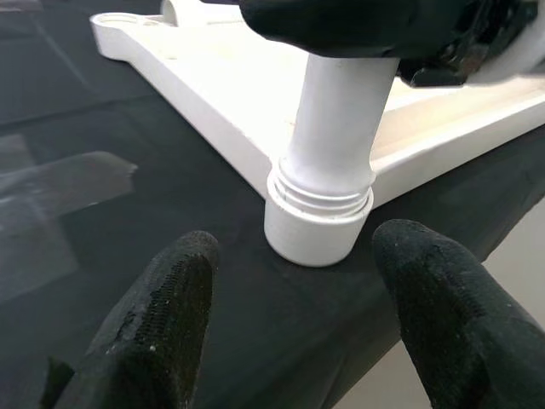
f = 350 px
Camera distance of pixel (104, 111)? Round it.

approximately 31cm

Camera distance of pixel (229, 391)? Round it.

approximately 14cm

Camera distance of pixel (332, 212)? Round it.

approximately 17cm

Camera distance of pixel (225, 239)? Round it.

approximately 21cm

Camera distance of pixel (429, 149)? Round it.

approximately 23cm

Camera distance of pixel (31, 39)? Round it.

approximately 41cm

